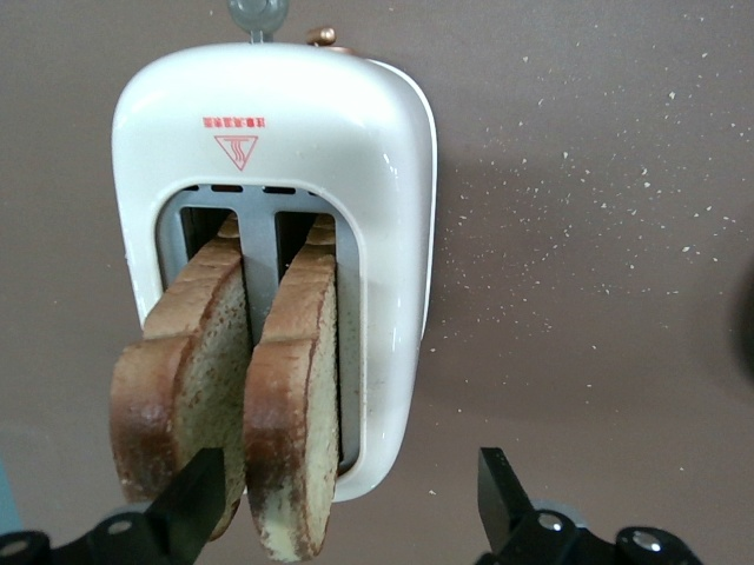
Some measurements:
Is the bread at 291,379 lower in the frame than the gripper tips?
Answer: no
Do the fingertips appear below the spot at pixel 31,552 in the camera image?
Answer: no
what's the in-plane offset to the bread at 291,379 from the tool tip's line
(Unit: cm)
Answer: 1.7 cm left and 3.7 cm up
